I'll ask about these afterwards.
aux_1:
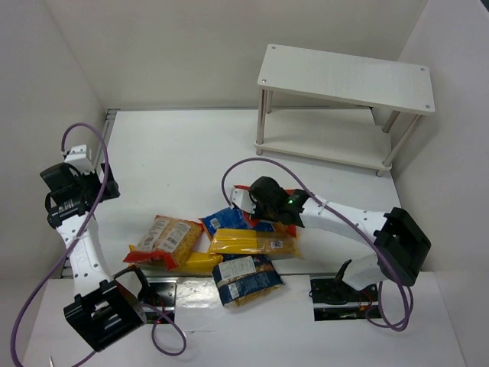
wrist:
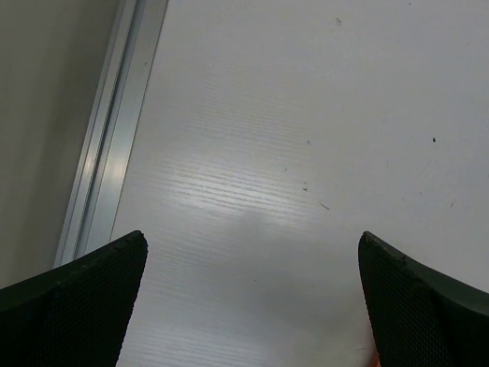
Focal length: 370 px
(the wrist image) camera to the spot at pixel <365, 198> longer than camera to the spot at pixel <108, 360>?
yes
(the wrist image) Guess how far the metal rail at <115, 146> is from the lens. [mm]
327 millimetres
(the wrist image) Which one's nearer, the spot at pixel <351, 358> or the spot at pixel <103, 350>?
the spot at pixel <103, 350>
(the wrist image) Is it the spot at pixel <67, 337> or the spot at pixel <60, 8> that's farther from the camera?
the spot at pixel <60, 8>
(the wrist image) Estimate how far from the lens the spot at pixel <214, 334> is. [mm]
309 millimetres
